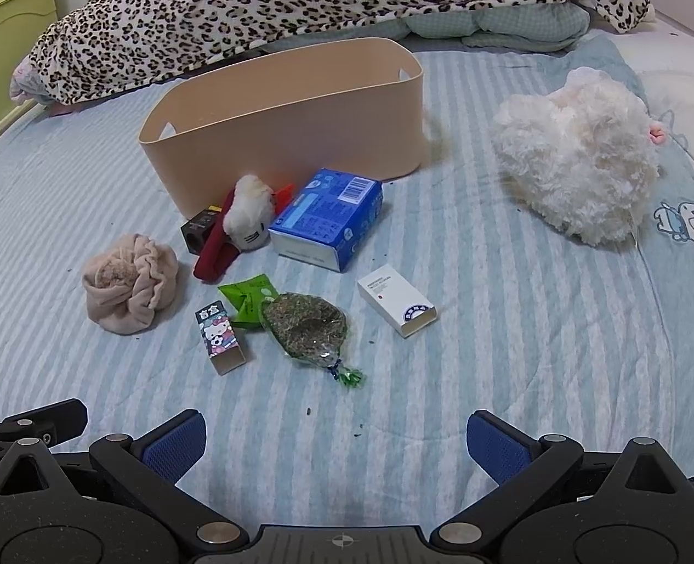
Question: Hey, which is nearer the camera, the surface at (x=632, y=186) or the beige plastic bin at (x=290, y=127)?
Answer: The surface at (x=632, y=186)

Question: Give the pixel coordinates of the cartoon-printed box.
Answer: (x=222, y=340)

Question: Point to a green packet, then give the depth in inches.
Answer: (x=249, y=299), 12.4 inches

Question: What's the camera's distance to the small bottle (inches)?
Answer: I can't spot any small bottle.

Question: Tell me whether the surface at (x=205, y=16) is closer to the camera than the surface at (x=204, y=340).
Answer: No

